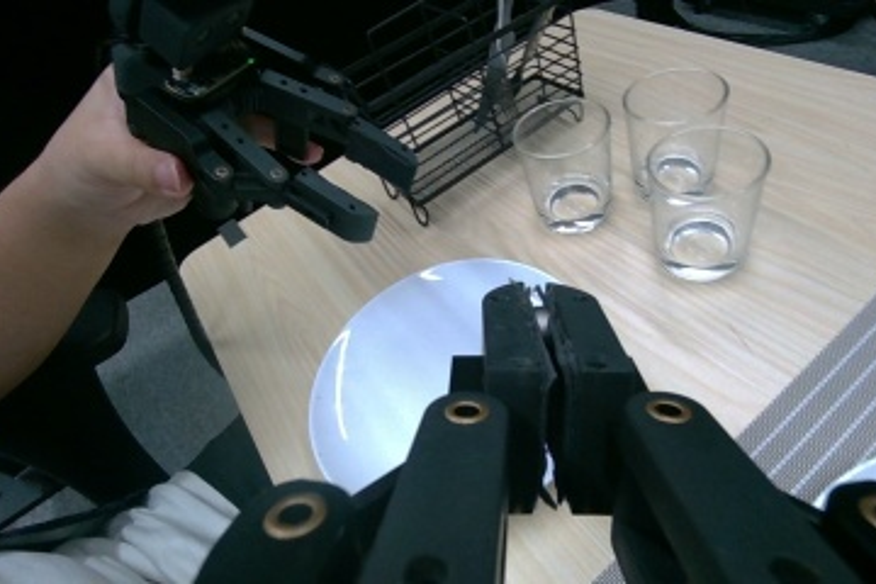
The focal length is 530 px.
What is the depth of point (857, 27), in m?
1.575
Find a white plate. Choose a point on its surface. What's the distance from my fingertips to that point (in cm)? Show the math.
Where the fingertips would meet: at (529, 332), depth ≈ 11.2 cm
White plate: at (383, 373), depth ≈ 38.7 cm
Forward = object depth - fingertip depth = 38.7 - 11.2 = 27.5 cm
Right of the fingertips ≈ -8.5 cm
Down from the fingertips ≈ 5.1 cm
Total distance = √(forward² + right² + down²) = √(27.5² + (-8.5)² + 5.1²) = 29.2 cm
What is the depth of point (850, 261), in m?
0.358
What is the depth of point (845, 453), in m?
0.283
